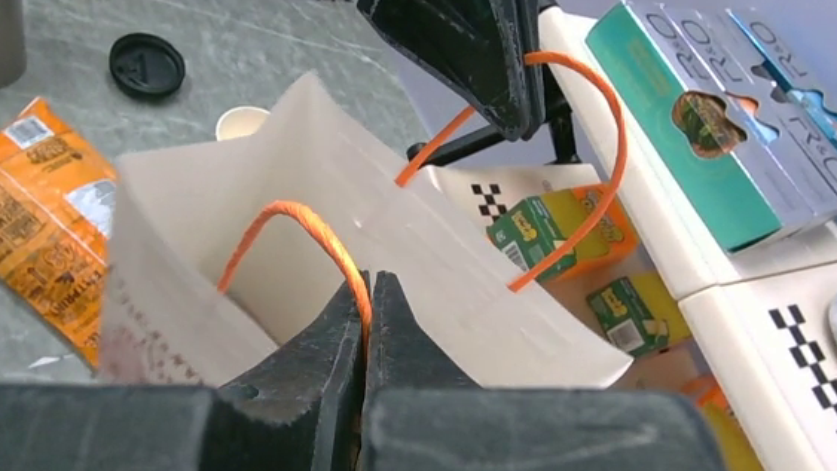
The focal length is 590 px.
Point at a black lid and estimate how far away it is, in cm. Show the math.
Position in the image: (147, 67)
Edge pixels: (109, 66), (185, 66)
Size in pixels = 185 − 109 = 76 px
Real size ≈ 9.2 cm
Depth = focal length × real size ÷ size in pixels = 590 × 9.2 ÷ 76 = 71.4 cm
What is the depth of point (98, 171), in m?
0.65
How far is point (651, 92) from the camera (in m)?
0.40
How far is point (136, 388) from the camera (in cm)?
3.5
